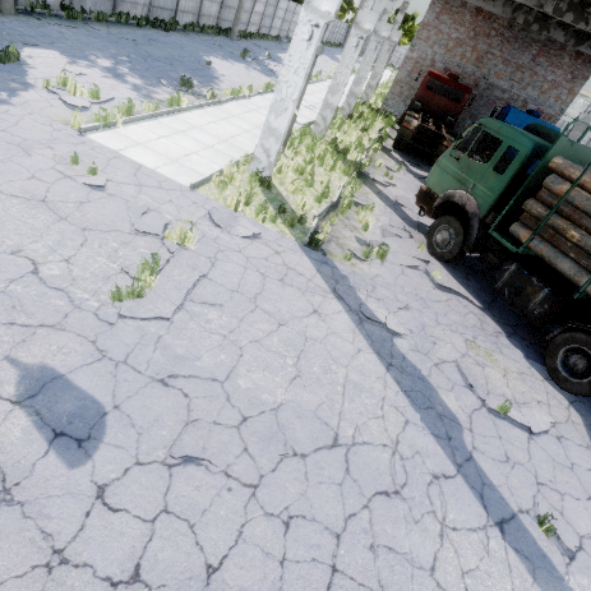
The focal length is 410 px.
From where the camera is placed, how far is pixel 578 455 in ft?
23.6

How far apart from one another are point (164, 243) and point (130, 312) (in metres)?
1.95

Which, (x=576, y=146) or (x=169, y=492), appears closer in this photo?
(x=169, y=492)

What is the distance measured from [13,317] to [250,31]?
3958cm

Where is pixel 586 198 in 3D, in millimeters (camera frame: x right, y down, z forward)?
(5663, -1914, 8001)

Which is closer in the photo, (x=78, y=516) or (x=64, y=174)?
(x=78, y=516)

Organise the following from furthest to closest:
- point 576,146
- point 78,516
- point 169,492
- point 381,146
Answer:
point 381,146 > point 576,146 > point 169,492 > point 78,516

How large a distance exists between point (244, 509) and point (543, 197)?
855 centimetres

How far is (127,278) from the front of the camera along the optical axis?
6342 mm

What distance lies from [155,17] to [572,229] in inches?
1018

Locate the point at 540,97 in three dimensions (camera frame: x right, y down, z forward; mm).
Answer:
(15434, -12540, 25441)

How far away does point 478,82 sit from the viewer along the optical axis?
85.0 ft

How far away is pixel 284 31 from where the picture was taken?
43988 millimetres

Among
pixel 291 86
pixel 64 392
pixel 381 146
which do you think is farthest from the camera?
pixel 381 146

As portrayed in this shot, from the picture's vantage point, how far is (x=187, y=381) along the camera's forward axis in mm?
5340

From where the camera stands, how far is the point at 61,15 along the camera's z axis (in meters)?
17.4

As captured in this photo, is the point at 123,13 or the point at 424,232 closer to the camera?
the point at 424,232

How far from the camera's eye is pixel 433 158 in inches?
788

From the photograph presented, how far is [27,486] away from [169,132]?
10192 mm

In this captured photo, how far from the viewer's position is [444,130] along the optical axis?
2044cm

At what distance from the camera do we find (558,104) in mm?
25353

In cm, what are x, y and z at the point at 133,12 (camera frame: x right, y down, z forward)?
(-912, -1595, 2181)

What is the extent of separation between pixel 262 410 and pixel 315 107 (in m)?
19.9
